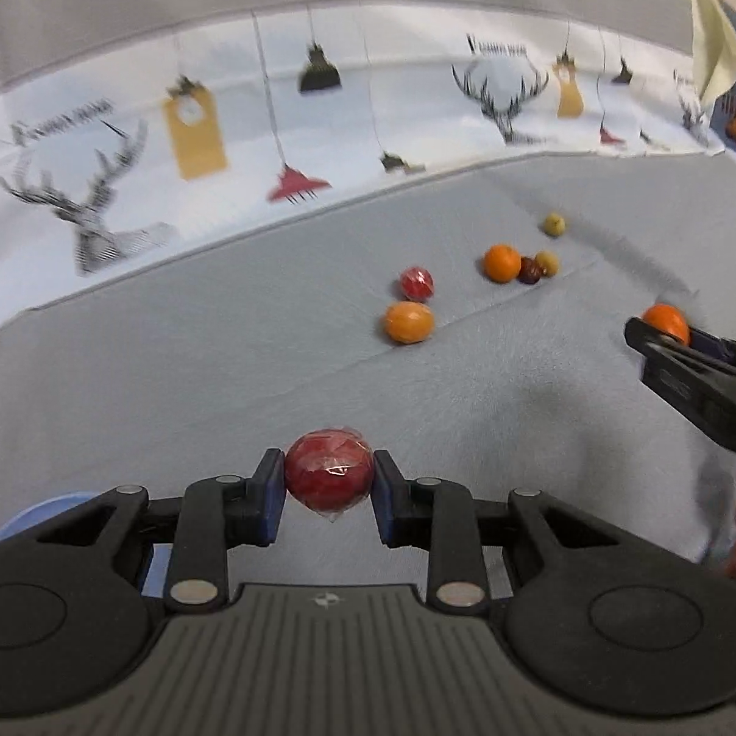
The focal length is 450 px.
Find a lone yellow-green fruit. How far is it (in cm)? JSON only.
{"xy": [554, 225], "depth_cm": 46.2}
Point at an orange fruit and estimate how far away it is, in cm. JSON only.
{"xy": [408, 322], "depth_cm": 36.6}
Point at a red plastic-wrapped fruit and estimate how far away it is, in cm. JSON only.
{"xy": [329, 476], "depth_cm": 12.7}
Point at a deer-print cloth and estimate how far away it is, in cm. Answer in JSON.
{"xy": [222, 127], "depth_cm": 50.2}
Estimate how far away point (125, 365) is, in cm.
36.8
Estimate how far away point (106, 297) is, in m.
0.425
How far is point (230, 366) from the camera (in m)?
0.368
